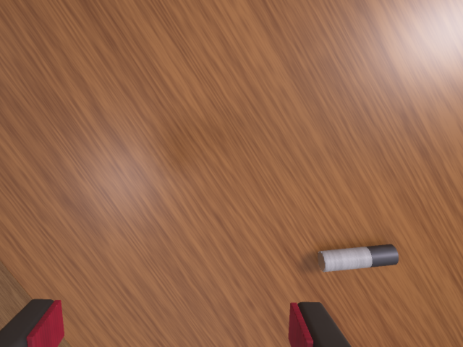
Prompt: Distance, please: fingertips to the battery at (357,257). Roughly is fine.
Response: 22 cm

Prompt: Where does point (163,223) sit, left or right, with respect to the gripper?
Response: left

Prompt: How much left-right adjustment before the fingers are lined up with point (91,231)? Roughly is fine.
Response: 9 cm to the left

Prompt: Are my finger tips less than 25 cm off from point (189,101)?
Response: yes

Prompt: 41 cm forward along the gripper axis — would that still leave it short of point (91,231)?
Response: no

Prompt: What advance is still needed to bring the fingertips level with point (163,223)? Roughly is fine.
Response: 17 cm

